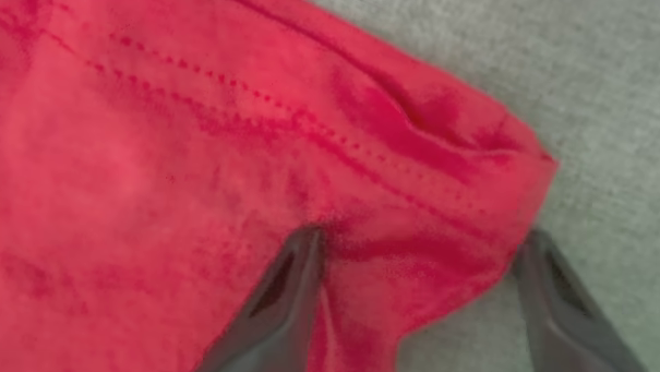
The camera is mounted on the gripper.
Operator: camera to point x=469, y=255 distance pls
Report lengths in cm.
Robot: 9.1 centimetres.
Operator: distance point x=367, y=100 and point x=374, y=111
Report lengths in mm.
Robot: 2 millimetres.
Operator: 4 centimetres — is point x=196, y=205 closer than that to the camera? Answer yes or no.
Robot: No.
